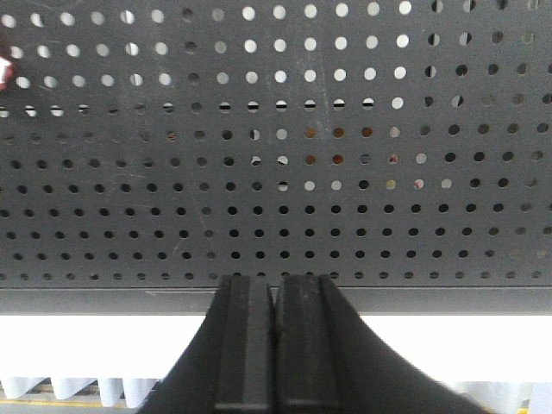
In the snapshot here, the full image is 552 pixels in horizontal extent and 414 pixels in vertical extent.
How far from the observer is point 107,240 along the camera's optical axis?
0.273m

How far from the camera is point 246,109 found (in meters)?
0.238

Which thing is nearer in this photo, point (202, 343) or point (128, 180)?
point (202, 343)

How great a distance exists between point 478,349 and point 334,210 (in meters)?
0.127

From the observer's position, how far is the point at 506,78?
0.744ft

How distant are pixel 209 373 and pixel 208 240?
201 mm

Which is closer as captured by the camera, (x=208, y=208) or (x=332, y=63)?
(x=332, y=63)

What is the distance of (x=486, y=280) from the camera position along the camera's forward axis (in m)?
0.274

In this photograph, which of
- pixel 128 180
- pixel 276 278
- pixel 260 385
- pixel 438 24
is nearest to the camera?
pixel 260 385

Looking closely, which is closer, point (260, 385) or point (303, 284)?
point (260, 385)

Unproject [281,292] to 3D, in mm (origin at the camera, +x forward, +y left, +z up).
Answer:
(102, -1, -24)

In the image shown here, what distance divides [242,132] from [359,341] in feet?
0.585

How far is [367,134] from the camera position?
0.791 feet

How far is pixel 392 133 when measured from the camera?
239 mm

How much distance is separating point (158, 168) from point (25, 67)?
0.088 meters

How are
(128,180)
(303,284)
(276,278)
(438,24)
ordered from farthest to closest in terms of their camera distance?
(276,278)
(128,180)
(438,24)
(303,284)

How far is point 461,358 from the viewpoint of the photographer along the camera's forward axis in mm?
271

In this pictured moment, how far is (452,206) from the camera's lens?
25.5 centimetres

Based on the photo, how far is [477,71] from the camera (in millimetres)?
226

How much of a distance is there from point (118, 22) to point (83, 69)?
0.033 meters

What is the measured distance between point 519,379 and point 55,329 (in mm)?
304

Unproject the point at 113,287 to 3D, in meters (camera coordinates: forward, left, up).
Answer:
(0.291, 0.109, -0.063)

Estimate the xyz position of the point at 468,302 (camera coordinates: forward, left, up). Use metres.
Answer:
(0.281, -0.126, -0.071)
